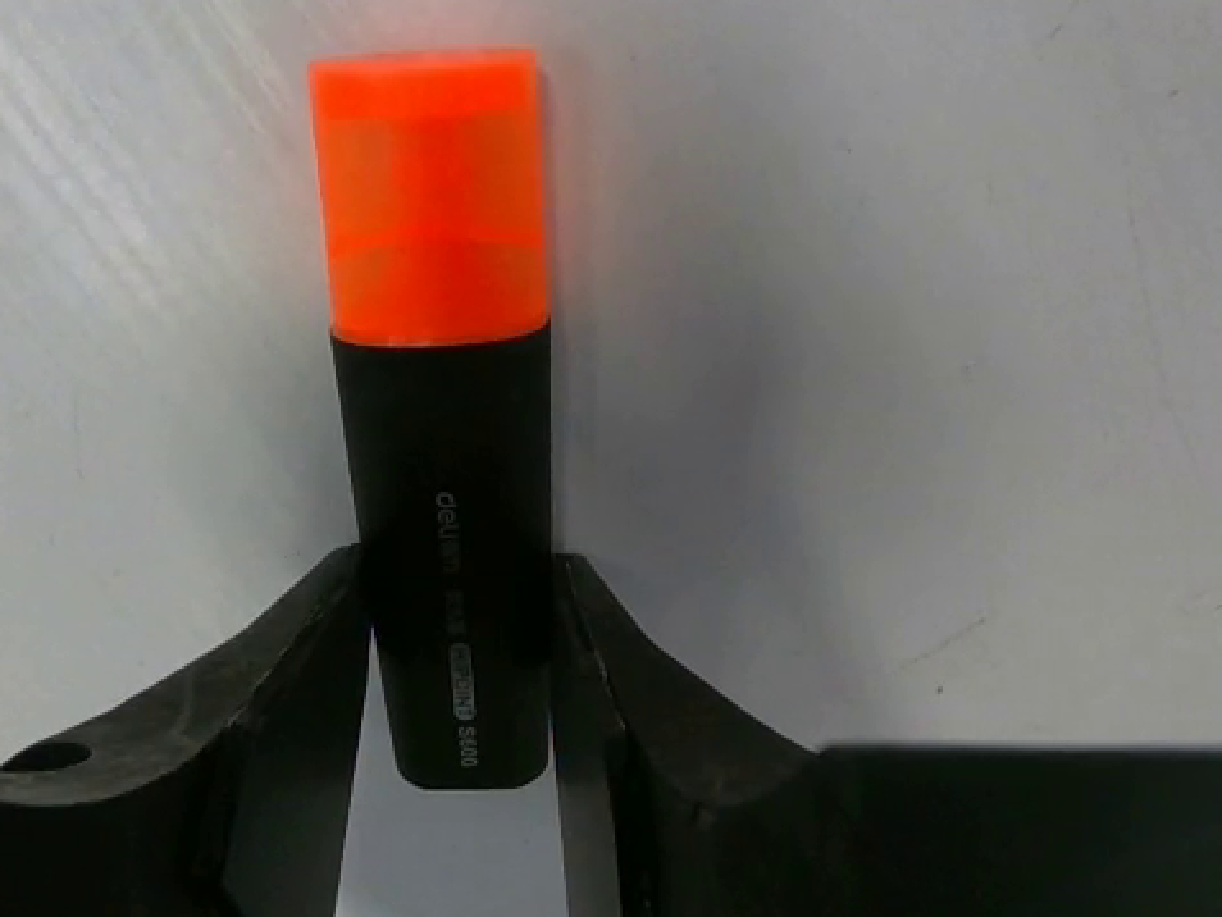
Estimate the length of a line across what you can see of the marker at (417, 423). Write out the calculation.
Real size ≈ 2.6 cm
Endpoints: (344, 427), (548, 416)
Size in pixels = √((548 − 344)² + (427 − 416)²) = 204 px
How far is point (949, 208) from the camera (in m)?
0.13
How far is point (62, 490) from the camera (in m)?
0.15
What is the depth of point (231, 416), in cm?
14.1
